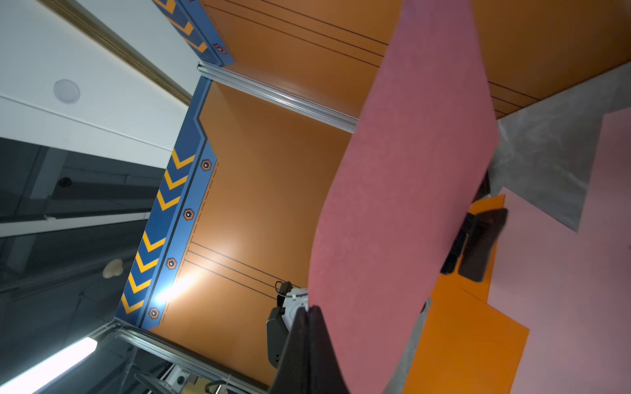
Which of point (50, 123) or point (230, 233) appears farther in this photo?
point (50, 123)

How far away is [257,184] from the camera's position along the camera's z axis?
2.897 feet

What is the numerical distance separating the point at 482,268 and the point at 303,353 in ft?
0.691

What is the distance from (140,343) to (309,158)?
93.9 cm

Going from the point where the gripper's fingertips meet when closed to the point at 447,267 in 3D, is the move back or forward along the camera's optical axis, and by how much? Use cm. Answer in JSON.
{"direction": "forward", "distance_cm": 14.8}

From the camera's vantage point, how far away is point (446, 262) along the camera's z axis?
0.244m

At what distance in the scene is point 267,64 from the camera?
705 mm

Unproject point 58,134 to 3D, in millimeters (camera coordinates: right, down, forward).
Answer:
(-1576, -338, 1390)

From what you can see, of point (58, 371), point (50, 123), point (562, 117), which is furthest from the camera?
point (50, 123)

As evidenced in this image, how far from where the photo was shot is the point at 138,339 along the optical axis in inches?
33.83

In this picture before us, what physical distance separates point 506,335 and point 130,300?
46.31 inches

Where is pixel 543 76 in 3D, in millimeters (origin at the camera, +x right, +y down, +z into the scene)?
(402, -185, 378)

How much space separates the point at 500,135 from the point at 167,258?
112.5 centimetres

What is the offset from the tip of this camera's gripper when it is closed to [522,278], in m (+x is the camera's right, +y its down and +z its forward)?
(0.315, 0.068, 0.230)

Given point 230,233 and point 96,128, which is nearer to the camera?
point 230,233

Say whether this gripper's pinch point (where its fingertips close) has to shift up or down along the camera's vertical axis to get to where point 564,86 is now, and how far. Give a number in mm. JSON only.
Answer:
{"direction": "up", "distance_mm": 220}

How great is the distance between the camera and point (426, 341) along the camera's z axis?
1.563 feet

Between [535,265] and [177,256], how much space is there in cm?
103.6

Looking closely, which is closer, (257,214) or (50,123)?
(257,214)

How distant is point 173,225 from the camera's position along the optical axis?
0.891 metres

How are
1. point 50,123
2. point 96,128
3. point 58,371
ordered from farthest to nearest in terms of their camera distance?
point 96,128 > point 50,123 > point 58,371

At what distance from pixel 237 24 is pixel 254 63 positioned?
0.517ft

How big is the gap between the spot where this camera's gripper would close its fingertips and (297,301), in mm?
329

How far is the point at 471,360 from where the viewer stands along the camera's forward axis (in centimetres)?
35.8

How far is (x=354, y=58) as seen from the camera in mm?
521

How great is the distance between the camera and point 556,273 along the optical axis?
287 millimetres

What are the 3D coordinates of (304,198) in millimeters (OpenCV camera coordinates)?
(-17, 21, 874)
